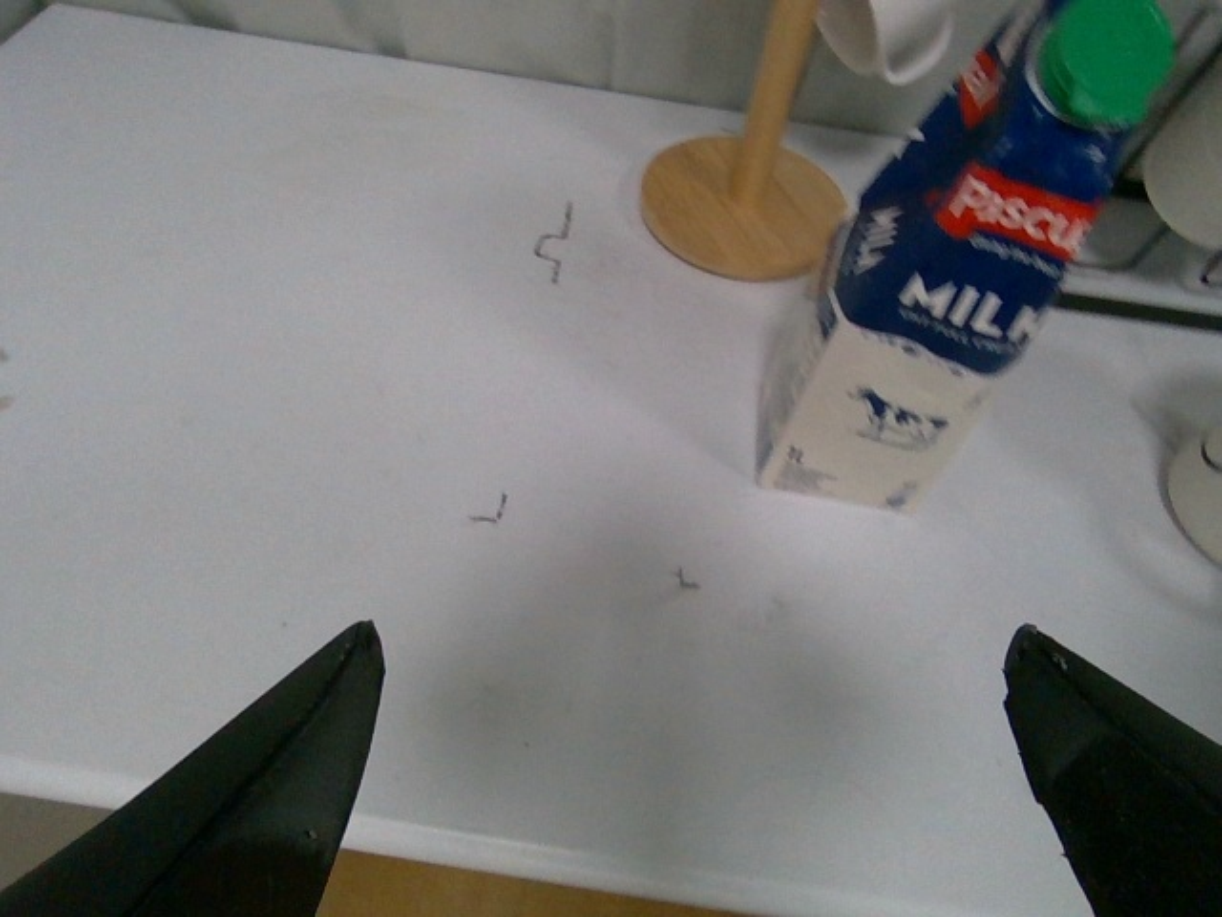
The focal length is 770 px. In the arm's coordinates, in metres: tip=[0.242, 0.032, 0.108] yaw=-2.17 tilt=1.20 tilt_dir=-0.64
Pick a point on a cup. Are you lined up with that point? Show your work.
Cup: at (892, 39)
Going straight down, the gripper lands at: (571, 893)
Error right in the image ~ 0.129 m
Error up in the image ~ 0.339 m
Image right, in the arm's axes = (cos(yaw), sin(yaw)) = (cos(-2.17), sin(-2.17)) = (-0.564, -0.826)
Image up, in the arm's axes = (-sin(yaw), cos(yaw)) = (0.826, -0.564)
Move = error right * image right + error up * image up = 0.129 * (-0.564, -0.826) + 0.339 * (0.826, -0.564) = (0.207, -0.298) m
New position = tip + move = (0.242, 0.032) + (0.207, -0.298) = (0.449, -0.266) m
Length of the move = sqrt(0.207**2 + (-0.298)**2) = 0.363 m
Lined up (within 0.02 m)? 0.363 >= 0.02, so no
